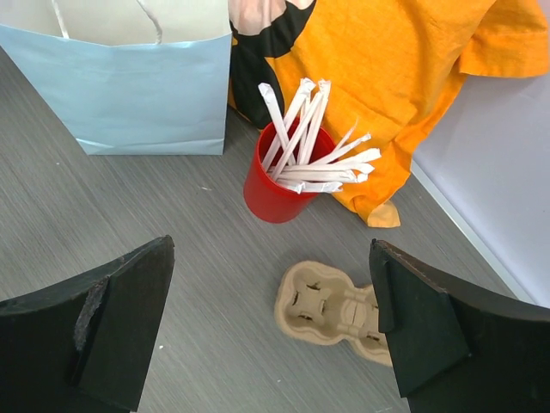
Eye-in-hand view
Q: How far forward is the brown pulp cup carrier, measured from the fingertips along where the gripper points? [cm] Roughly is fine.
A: 12 centimeters.
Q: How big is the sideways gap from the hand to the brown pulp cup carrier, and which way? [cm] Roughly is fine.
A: Right by 7 centimeters.
